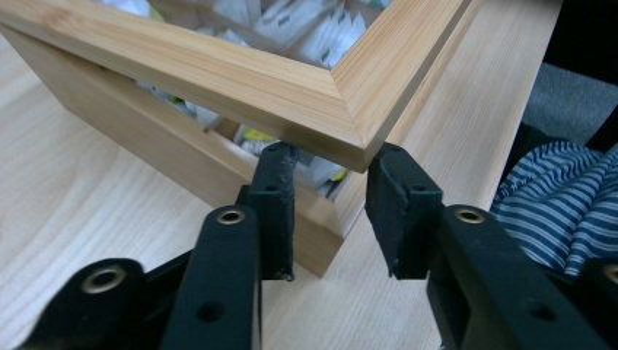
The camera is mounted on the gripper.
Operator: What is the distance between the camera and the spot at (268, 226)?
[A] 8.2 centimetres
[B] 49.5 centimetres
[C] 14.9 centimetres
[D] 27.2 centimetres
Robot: A
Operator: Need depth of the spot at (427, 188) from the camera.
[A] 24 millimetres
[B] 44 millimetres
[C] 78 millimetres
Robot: C
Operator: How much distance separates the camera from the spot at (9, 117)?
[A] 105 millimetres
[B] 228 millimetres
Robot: B
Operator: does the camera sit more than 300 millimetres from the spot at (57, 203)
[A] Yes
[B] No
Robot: B
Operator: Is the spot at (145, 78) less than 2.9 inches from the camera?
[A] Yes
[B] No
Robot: B
